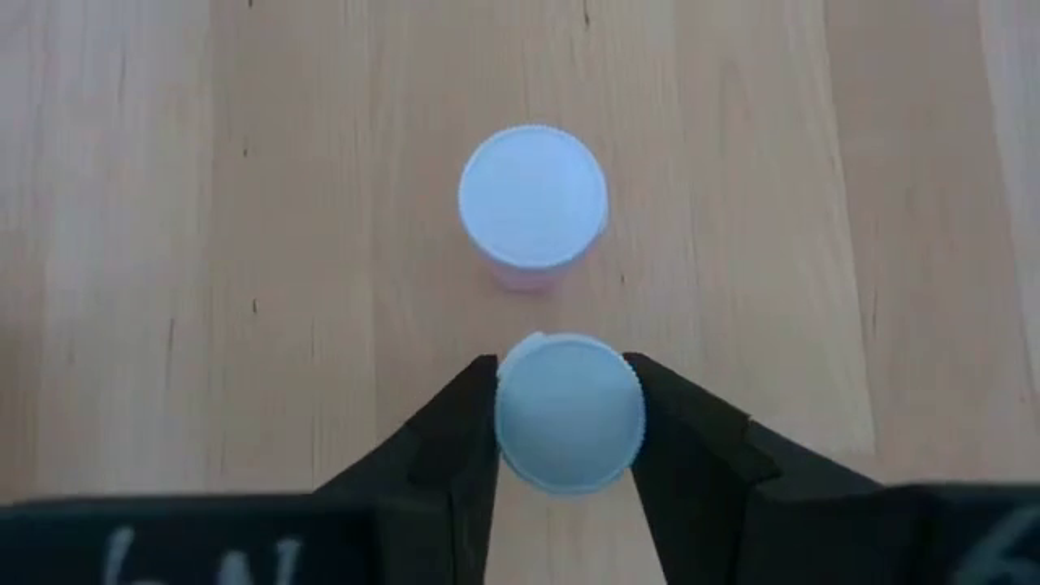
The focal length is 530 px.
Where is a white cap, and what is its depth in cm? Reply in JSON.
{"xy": [569, 398], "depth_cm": 8.7}
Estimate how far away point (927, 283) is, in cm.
15.0
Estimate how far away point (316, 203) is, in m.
0.16
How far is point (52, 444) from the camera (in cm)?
14.9
